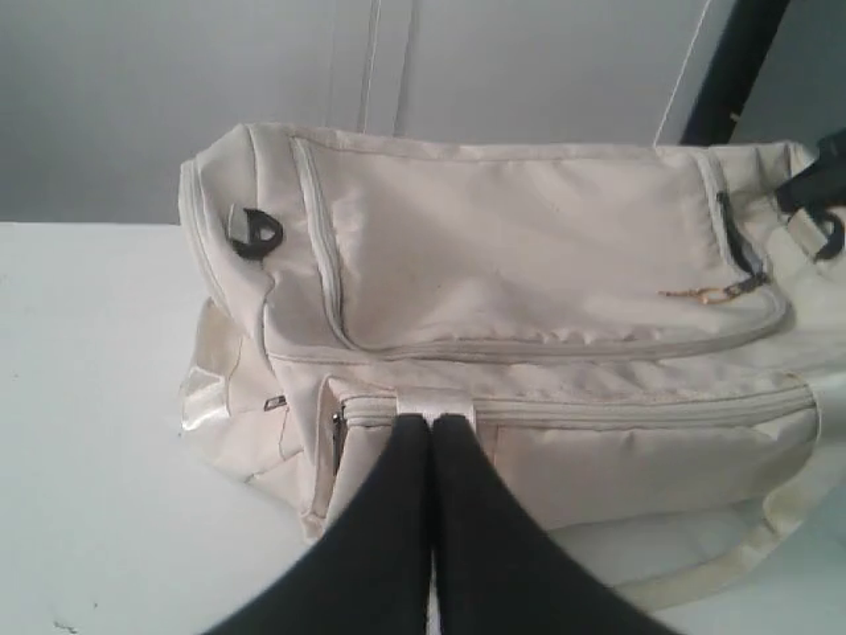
1. sideways + vertical offset from gripper axis to the shiny strap near (718,576)
(A) left by 18.8 cm and down by 24.7 cm (B) right by 18.8 cm and down by 24.7 cm (C) right by 18.8 cm and up by 24.7 cm (D) left by 18.8 cm and up by 24.7 cm
B
2. How far is it, along the gripper's heading, from the fingertips to the shiny strap near (718,576)?
(A) 6.5 cm (B) 42.6 cm (C) 12.2 cm (D) 22.8 cm
D
